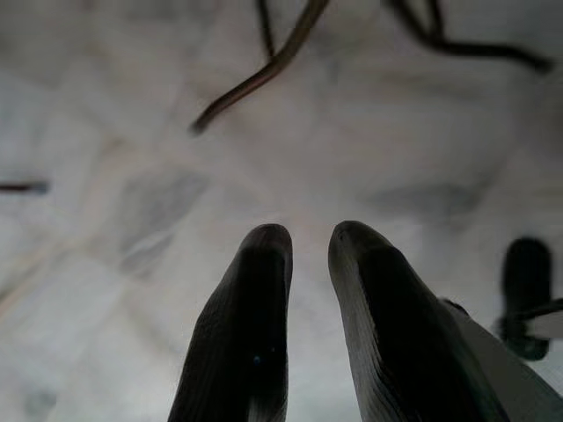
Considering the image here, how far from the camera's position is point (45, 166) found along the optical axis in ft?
2.549

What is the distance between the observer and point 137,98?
2.449 feet

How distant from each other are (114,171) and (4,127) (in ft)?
0.993

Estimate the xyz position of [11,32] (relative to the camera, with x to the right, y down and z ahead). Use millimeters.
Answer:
(-621, -401, 810)

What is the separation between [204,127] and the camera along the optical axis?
0.712 m

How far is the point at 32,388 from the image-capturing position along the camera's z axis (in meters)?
0.752

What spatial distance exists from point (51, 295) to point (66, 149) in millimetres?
316

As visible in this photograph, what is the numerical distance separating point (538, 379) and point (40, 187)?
905mm

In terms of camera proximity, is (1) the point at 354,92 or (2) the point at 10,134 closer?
(1) the point at 354,92

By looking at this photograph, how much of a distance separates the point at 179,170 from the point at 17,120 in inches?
16.33

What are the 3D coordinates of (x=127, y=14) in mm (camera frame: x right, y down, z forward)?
(-337, -415, 756)

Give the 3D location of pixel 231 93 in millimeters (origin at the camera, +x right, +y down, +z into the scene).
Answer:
(-105, -228, 703)

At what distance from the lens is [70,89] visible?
0.775m

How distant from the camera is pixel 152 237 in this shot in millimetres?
714

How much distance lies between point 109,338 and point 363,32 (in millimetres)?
794

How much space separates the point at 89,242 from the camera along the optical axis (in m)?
0.743

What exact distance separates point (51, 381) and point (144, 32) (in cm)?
75.8

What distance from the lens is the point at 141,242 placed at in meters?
0.719

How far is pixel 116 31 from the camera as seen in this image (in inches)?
29.89
